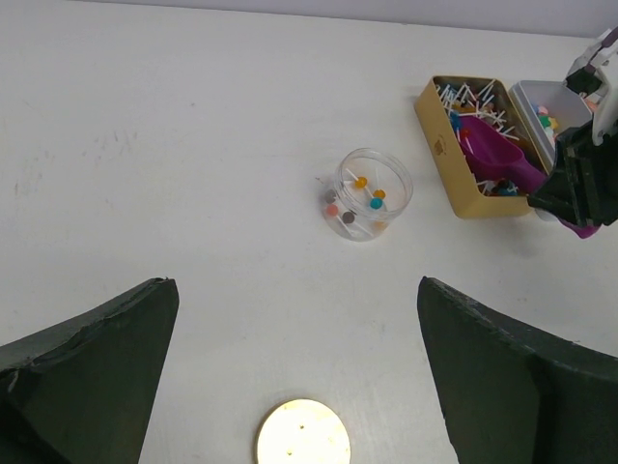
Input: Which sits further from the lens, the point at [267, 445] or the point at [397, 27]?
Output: point at [397, 27]
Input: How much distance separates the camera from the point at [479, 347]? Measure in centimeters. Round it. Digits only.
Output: 10
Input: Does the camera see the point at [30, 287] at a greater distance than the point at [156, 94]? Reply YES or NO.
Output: NO
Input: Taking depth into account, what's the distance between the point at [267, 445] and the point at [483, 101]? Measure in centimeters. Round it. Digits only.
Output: 52
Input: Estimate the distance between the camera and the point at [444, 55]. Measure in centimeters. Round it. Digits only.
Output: 67
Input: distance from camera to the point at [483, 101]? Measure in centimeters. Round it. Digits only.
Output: 59
